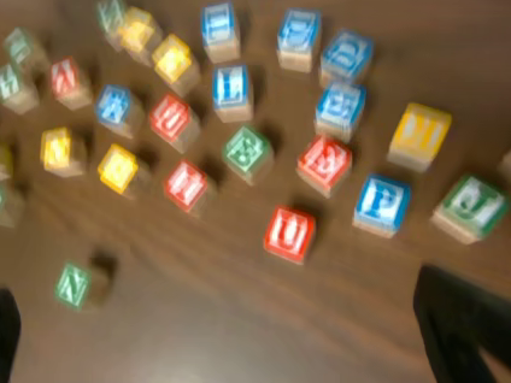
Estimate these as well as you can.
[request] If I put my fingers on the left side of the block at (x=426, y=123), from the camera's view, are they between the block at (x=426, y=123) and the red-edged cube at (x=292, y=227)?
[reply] yes
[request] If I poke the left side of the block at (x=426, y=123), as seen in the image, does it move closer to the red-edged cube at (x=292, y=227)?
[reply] no
